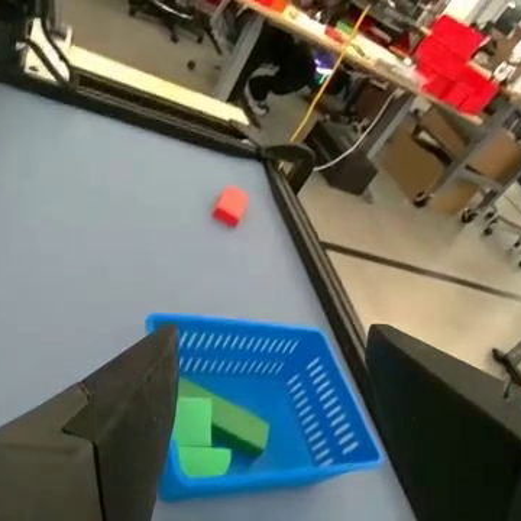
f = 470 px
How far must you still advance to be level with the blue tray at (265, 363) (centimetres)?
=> 22.2 centimetres
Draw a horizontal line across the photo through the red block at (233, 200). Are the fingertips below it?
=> yes
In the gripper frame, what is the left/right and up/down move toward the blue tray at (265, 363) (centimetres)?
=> right by 1.8 centimetres; down by 14.9 centimetres
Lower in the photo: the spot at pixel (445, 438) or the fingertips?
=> the spot at pixel (445, 438)
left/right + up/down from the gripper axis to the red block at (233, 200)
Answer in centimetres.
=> left by 0.5 centimetres; down by 6.6 centimetres
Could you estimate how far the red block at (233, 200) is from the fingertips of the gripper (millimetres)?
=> 436 millimetres
